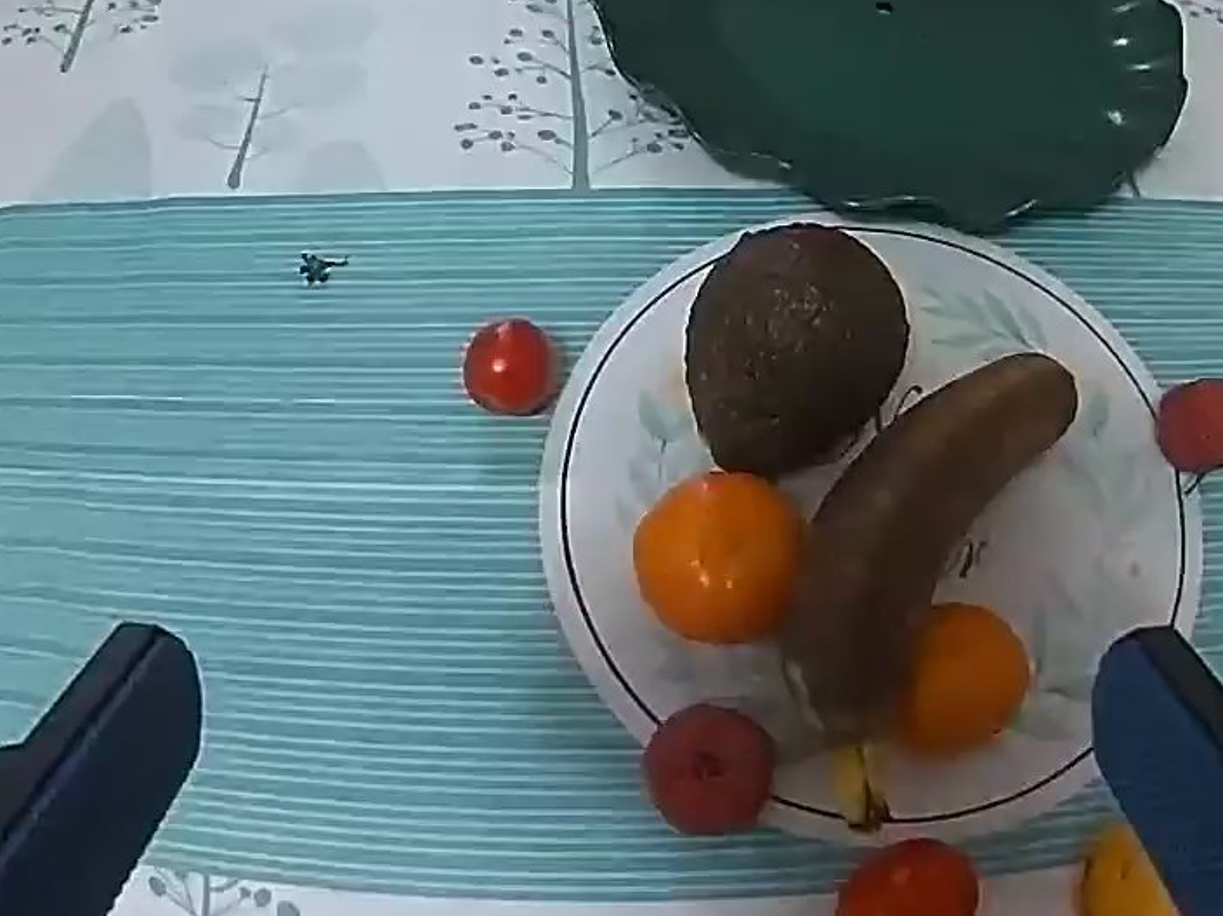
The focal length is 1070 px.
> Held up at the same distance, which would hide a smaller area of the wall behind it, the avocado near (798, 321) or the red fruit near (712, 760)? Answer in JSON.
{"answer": "the red fruit"}
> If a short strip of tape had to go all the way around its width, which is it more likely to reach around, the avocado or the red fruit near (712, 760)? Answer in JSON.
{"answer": "the red fruit"}
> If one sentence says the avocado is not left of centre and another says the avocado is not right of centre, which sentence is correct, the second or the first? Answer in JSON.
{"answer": "the first"}
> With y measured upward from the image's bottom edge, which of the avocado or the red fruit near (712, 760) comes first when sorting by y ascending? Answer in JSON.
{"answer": "the red fruit"}
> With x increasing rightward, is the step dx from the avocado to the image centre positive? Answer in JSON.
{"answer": "no"}
